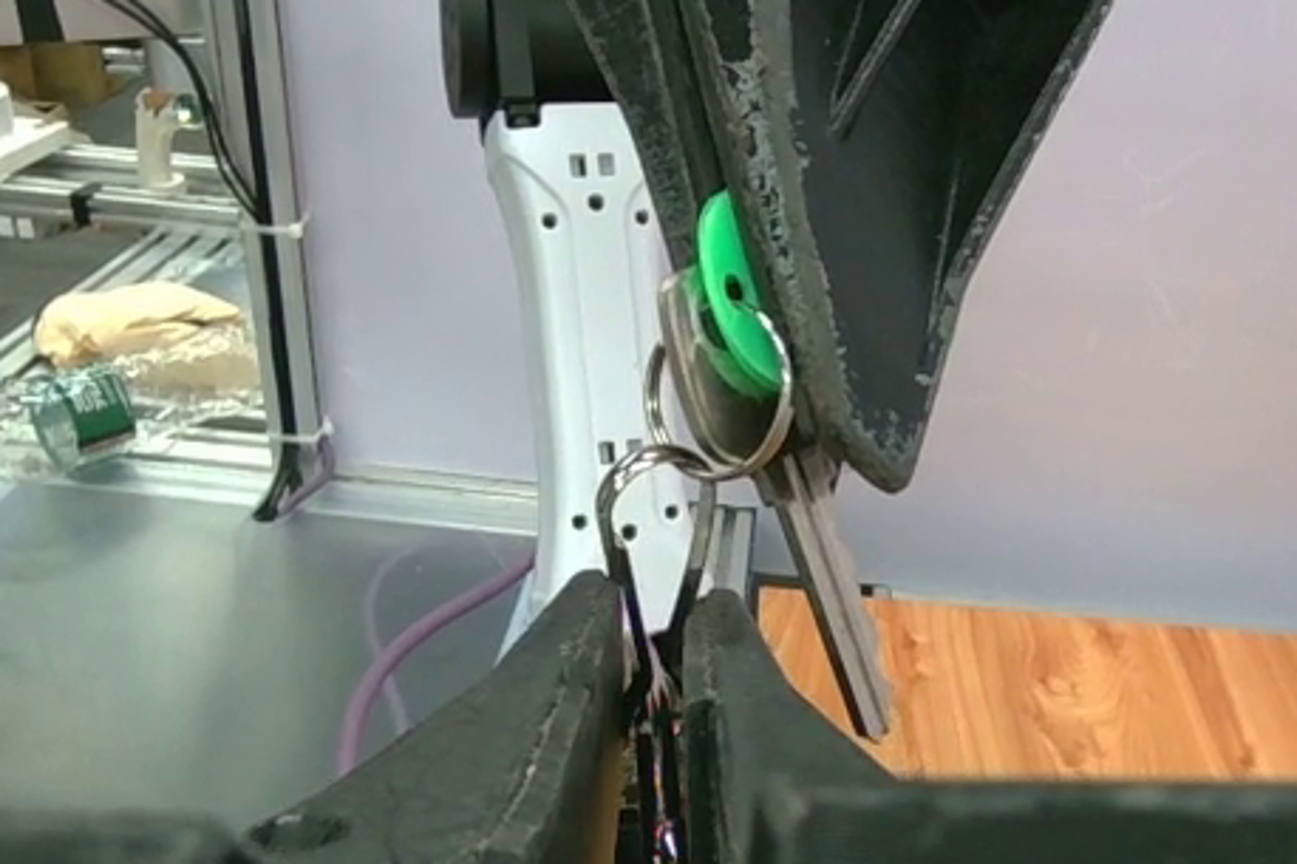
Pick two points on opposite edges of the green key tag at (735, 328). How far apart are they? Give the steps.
Real span ≈ 1.9 cm
Edge pixels: (701, 216), (757, 398)
Span in pixels = √((757 − 701)² + (398 − 216)²) = 190 px
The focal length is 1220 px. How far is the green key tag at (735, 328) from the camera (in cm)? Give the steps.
Distance = focal length × real span / span in pixels = 1220 × 1.9 / 190 = 12.2 cm
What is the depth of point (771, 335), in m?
0.12
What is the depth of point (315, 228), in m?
0.72
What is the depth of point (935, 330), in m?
0.13
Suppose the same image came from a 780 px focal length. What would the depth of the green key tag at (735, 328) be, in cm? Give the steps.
Distance = focal length × real span / span in pixels = 780 × 1.9 / 190 = 7.8 cm
